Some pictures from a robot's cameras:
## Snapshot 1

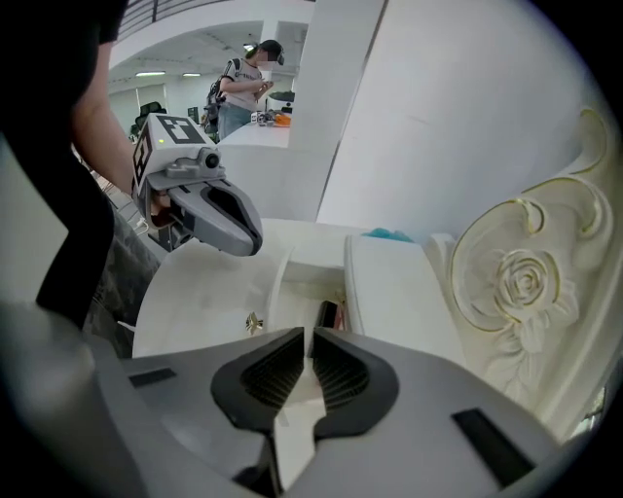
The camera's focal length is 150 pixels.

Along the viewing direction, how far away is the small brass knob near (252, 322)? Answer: 14 cm
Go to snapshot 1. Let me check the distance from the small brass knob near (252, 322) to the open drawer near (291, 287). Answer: 8 cm
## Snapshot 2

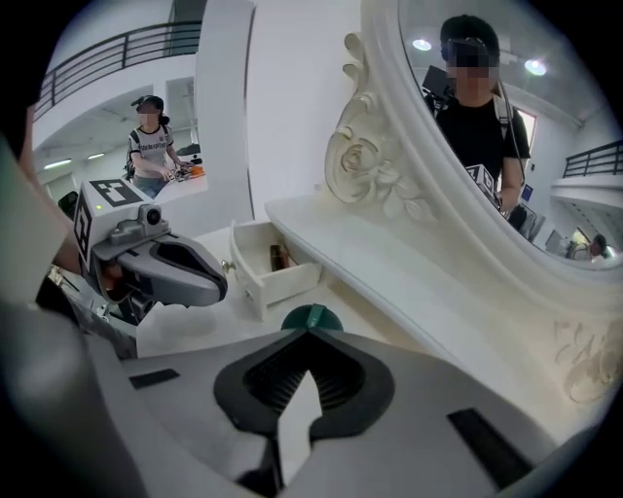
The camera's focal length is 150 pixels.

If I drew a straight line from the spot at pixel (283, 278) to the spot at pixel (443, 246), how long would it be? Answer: 22 cm
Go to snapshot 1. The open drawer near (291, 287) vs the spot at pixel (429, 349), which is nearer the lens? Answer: the spot at pixel (429, 349)
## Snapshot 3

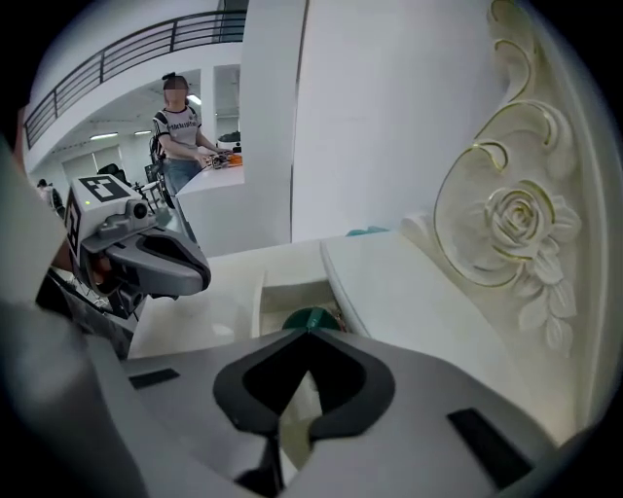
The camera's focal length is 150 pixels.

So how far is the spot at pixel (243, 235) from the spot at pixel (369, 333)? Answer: 89 cm
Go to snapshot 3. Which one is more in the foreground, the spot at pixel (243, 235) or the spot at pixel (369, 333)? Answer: the spot at pixel (369, 333)
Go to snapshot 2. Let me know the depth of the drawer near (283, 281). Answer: 19 cm
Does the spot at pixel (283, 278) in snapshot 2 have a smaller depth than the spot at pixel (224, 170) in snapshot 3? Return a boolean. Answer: true
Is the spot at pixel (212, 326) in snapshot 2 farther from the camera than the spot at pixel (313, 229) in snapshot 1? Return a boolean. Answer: false
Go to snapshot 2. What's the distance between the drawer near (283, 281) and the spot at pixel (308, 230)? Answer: 8 cm
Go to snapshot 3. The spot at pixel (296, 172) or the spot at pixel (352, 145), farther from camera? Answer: the spot at pixel (296, 172)
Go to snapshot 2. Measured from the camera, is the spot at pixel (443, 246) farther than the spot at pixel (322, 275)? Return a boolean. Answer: false
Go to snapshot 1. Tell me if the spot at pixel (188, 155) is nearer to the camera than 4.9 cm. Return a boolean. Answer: false
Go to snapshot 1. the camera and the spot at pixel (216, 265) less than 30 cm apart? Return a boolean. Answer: true
